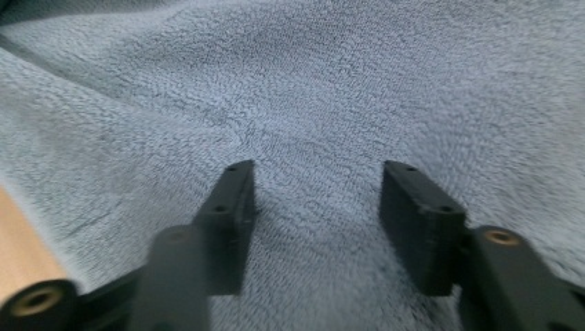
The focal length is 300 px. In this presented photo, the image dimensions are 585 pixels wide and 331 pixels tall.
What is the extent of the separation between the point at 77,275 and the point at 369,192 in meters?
0.106

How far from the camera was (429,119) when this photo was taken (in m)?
0.128

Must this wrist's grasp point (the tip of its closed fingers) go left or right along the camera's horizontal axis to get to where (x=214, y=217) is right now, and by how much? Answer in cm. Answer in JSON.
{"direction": "left", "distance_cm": 2.7}

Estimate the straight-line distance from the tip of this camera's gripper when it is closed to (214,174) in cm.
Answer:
4.2

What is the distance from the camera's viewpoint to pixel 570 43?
146mm

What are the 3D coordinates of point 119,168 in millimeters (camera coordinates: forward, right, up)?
(130, -75, -2)

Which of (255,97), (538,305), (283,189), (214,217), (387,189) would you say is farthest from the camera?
(255,97)

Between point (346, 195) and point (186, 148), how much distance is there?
7.2 centimetres

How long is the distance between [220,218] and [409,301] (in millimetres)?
59

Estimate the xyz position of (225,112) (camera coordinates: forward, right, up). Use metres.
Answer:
(0.145, -0.032, 0.025)

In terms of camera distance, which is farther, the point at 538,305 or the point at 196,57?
the point at 196,57

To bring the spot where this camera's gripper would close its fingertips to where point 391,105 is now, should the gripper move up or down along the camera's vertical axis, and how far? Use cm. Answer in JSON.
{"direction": "up", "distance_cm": 3.4}

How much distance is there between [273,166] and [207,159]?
0.093 feet

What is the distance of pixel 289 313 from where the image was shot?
0.296 ft

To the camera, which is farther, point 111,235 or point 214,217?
point 111,235

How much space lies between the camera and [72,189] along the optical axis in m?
0.129

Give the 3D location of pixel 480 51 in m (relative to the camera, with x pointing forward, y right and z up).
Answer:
(0.142, 0.090, 0.054)

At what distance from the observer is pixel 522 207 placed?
97mm

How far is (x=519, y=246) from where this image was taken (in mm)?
62

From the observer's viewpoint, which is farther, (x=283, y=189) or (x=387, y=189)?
(x=283, y=189)

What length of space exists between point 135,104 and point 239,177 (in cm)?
10.3

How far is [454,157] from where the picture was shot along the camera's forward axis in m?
0.113

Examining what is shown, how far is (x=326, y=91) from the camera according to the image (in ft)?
0.473

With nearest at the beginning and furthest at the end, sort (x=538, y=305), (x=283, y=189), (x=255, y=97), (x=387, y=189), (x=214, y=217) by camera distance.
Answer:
(x=538, y=305) → (x=214, y=217) → (x=387, y=189) → (x=283, y=189) → (x=255, y=97)

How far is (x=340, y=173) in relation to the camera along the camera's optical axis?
11.6cm

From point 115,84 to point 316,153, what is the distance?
12.3cm

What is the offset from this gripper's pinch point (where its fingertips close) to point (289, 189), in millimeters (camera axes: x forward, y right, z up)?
(3, -10, -3)
